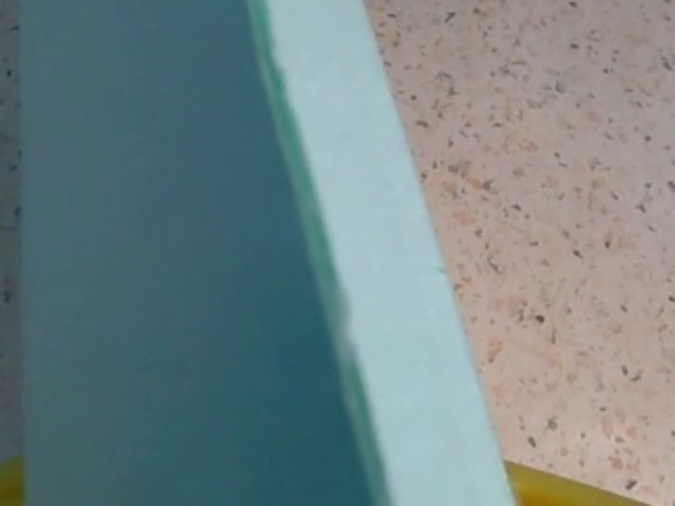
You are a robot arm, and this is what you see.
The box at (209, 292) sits 65 millimeters from the camera.
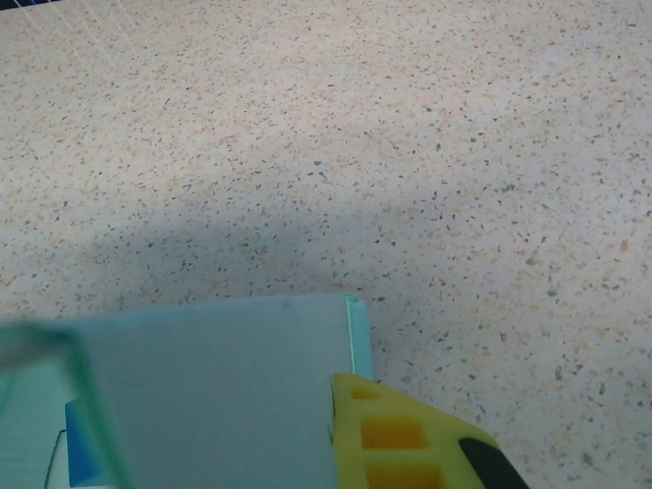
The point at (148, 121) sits 290 millimeters from the camera.
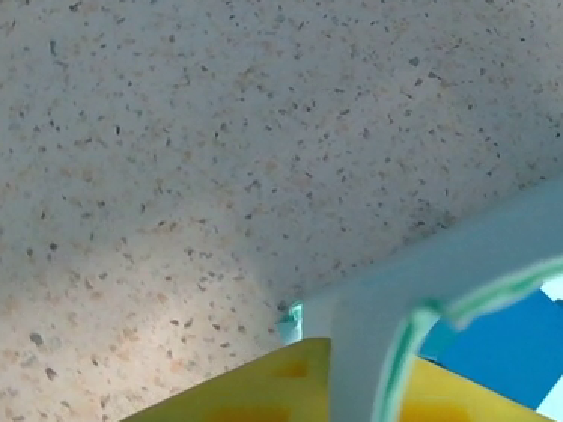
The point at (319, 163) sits 220 millimeters from the camera.
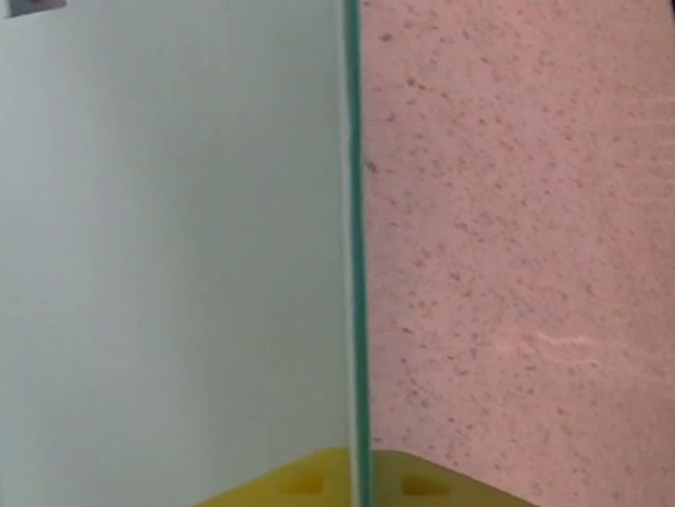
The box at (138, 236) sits 190 millimeters from the camera.
